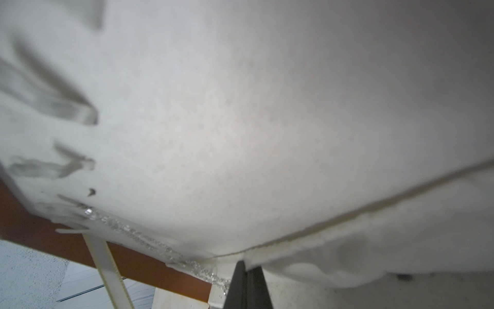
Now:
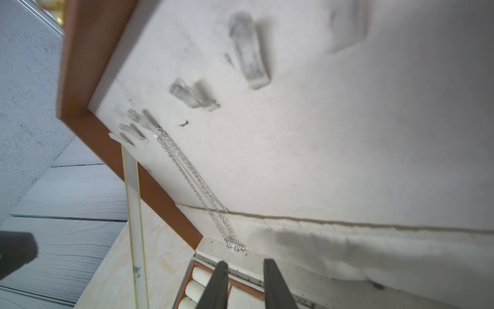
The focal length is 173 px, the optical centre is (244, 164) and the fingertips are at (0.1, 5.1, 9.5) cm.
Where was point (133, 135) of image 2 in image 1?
[78, 219]
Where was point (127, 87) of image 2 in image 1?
[26, 181]
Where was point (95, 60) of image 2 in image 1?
out of view
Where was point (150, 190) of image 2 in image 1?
[133, 263]
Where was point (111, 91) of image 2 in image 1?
[24, 191]
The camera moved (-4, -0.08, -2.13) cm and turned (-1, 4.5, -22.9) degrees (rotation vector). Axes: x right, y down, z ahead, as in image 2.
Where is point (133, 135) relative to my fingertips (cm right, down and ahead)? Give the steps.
Same point in image 1: (78, 219)
Lens distortion: small
Corrected for the turn = (78, 219) rotated by (1, -4.5, 22.9) degrees = (41, 143)
Parallax in x = 41 - 133 = -92 px
Pixels from centre = 41 - 244 = -203 px
Depth = (focal length × move right - pixels from centre × move ahead) / parallax = (173 × (-4) - (-203) × (-2.13)) / (-92) = (-692 - 432.39) / (-92) = -1124.39 / (-92) = 12.2 cm
Right of the camera = (x - centre x) × depth / focal length = (133 - 244) × 12.2 / 173 = -7.8 cm
Down from the camera = (y - centre y) × depth / focal length = (135 - 164) × 12.2 / 173 = -2.0 cm
Offset = (right, down, depth) - fingertips = (-7.8, -2.0, 12.2) - (0.1, 5.1, 9.5) = (-7.9, -7.1, 2.7) cm
If I closed now, would that point be between the fingertips? no
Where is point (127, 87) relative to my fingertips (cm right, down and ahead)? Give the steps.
Same point in image 1: (26, 181)
Lens distortion: small
Corrected for the turn = (26, 181) rotated by (1, -4.5, 22.9) degrees = (-1, 81)
Parallax in x = -1 - 127 = -128 px
Pixels from centre = -1 - 244 = -245 px
Depth = (focal length × move right - pixels from centre × move ahead) / parallax = (173 × (-4) - (-245) × (-2.13)) / (-128) = (-692 - 521.85) / (-128) = -1213.85 / (-128) = 9.5 cm
Right of the camera ≈ -6.4 cm
Down from the camera ≈ -4.0 cm
Offset = (right, down, depth) - fingertips = (-6.4, -4.0, 9.5) - (0.1, 5.1, 9.5) = (-6.5, -9.1, 0.0) cm
If I closed now, would that point be between the fingertips? no
